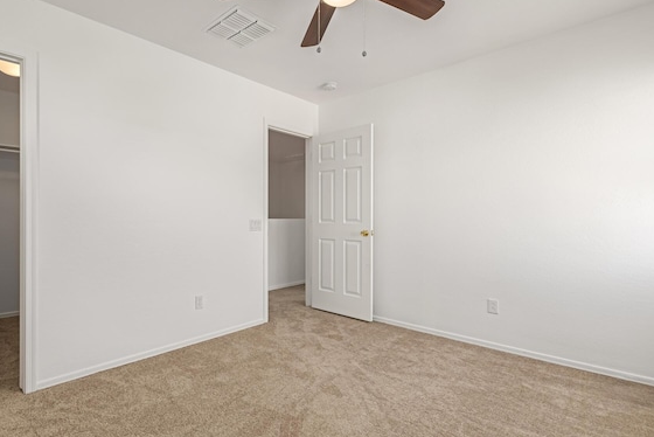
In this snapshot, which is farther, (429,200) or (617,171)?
(429,200)

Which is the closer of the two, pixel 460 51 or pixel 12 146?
pixel 460 51

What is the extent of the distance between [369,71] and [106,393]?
3377mm

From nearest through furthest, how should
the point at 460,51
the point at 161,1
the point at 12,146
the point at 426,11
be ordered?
1. the point at 426,11
2. the point at 161,1
3. the point at 460,51
4. the point at 12,146

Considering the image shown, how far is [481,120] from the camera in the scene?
3.12m

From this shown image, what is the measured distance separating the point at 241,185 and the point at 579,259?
2.95 m

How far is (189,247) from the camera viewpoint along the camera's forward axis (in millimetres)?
3013

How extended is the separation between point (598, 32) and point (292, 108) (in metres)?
2.76

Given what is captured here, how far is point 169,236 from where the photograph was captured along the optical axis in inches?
113

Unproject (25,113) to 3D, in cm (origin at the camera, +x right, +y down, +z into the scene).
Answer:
(-195, -67, 214)

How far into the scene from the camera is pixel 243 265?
345 centimetres

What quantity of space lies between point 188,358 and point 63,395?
82cm

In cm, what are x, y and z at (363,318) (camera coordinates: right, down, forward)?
(39, 109, 373)

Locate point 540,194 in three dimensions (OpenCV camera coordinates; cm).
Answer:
(171, -19, 283)

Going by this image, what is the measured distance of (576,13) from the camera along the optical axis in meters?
2.51

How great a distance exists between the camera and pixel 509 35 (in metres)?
2.78

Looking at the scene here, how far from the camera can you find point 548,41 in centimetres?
280

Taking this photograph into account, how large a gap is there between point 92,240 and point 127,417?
1269 millimetres

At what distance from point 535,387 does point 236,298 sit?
2546 mm

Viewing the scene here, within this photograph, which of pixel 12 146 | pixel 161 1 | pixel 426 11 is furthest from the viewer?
pixel 12 146

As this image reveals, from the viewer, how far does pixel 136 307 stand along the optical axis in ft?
8.73

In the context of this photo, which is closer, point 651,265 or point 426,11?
point 426,11

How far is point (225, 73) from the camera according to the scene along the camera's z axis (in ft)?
10.8
